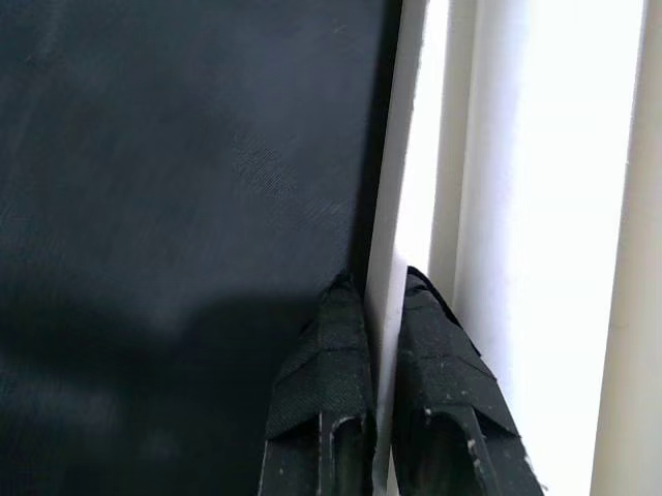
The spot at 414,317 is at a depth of 73mm.
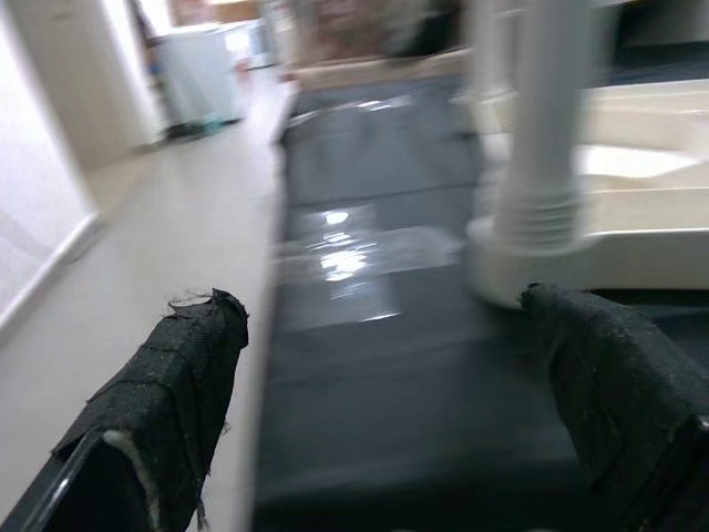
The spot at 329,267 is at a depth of 278mm.
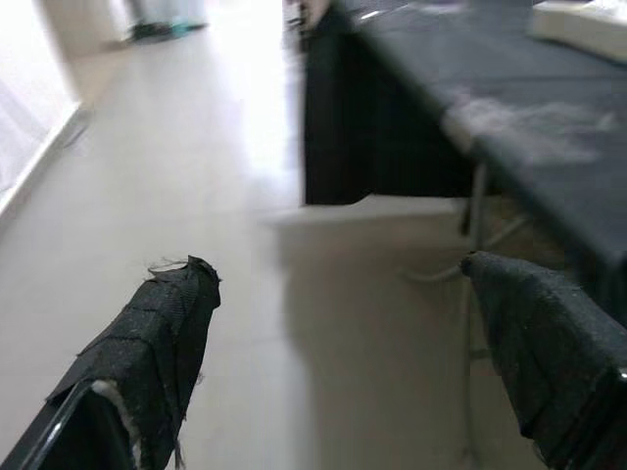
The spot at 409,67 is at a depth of 495mm.
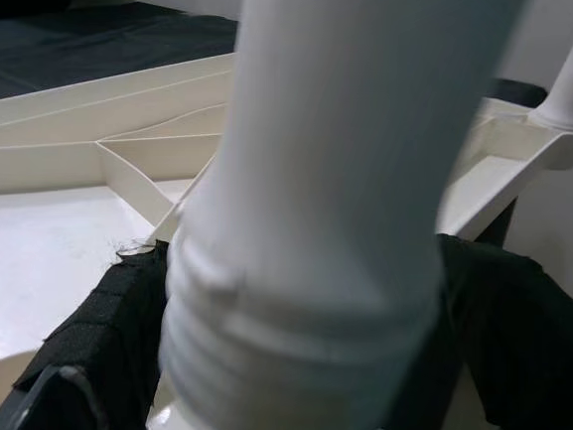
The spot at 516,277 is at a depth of 72mm.
